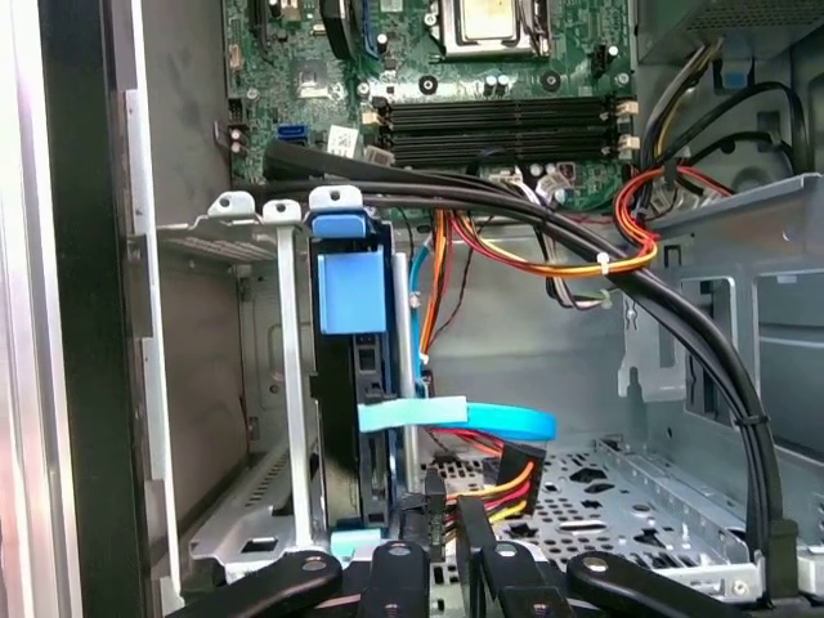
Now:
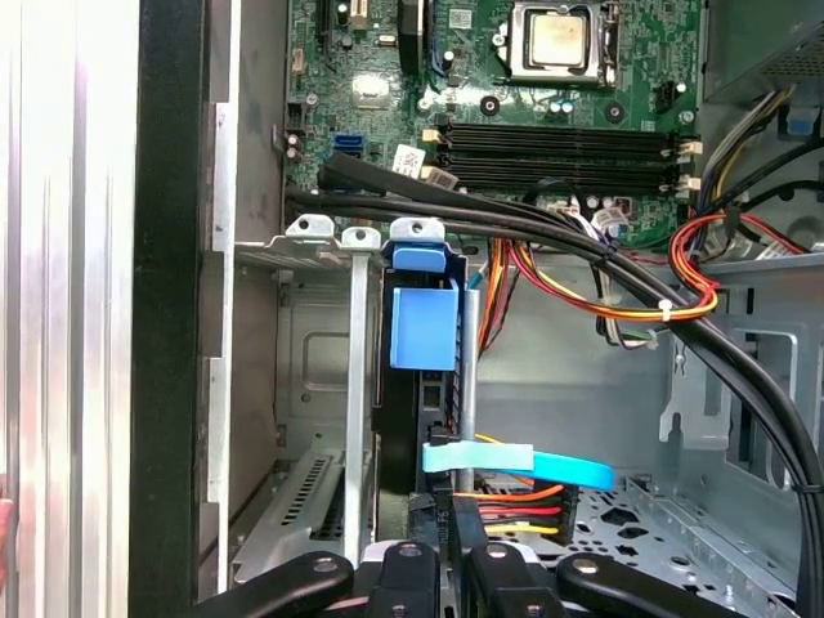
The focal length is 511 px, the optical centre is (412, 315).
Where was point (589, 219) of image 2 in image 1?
[532, 186]
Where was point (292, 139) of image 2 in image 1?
[235, 134]
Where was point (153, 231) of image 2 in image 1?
[72, 219]
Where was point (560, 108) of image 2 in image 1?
[497, 81]
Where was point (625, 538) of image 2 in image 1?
[591, 494]
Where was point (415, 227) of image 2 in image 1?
[333, 195]
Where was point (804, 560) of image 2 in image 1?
[748, 490]
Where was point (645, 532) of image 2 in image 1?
[612, 486]
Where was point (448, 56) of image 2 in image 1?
[381, 39]
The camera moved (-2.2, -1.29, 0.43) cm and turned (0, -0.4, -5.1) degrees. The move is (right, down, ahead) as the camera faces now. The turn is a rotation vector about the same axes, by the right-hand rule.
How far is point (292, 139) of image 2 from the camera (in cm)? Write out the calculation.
Match in image 1: (235, 134)
Lens distortion: small
Without the rotation = (235, 134) rotated by (0, 0.4, 5.1) degrees = (256, 120)
Shift in x = 256 - 292 = -36 px
Pixels from centre = 256 - 412 = -156 px
Depth = (focal length * move right - pixels from centre * move ahead) / shift = (511 * (-2.2) - (-156) * 0.43) / (-36) = (-1124.2 - (-67.08)) / (-36) = -1057.12 / (-36) = 29.4 cm
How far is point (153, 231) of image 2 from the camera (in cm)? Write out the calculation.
Match in image 1: (72, 219)
Lens distortion: small
Without the rotation = (72, 219) rotated by (0, 0.4, 5.1) degrees = (87, 190)
Shift in x = 87 - 153 = -66 px
Pixels from centre = 87 - 412 = -325 px
Depth = (focal length * move right - pixels from centre * move ahead) / shift = (511 * (-2.2) - (-325) * 0.43) / (-66) = (-1124.2 - (-139.75)) / (-66) = -984.45 / (-66) = 14.9 cm
